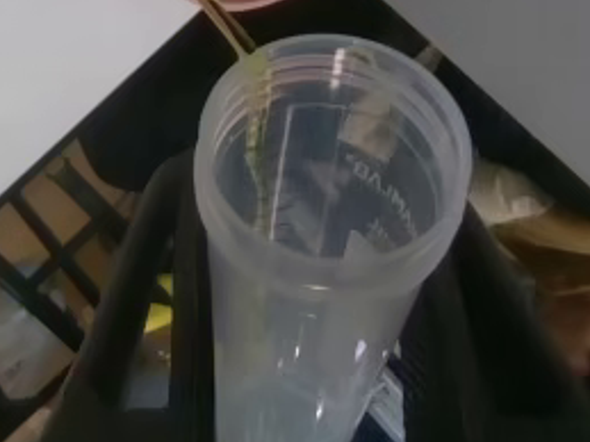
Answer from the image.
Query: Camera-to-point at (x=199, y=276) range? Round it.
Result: Around 4 inches
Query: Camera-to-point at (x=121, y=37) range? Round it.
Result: Around 13 inches
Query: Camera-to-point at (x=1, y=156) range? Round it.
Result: Around 14 inches
